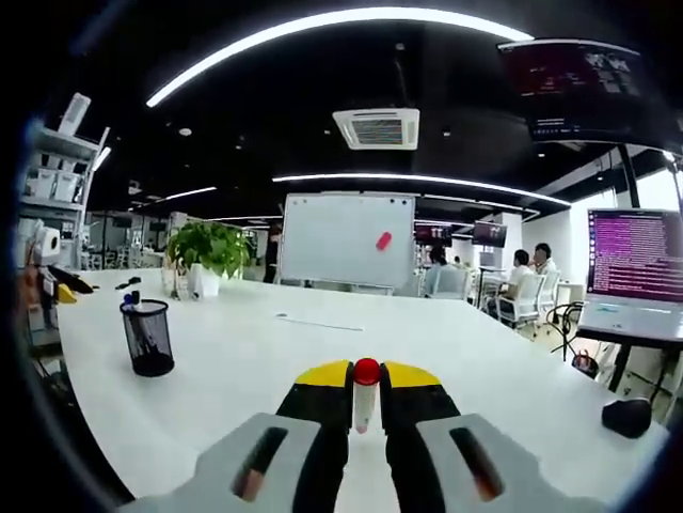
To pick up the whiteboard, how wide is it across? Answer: I'd estimate 59.5 cm.
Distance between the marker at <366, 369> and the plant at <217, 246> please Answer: ~79.2 cm
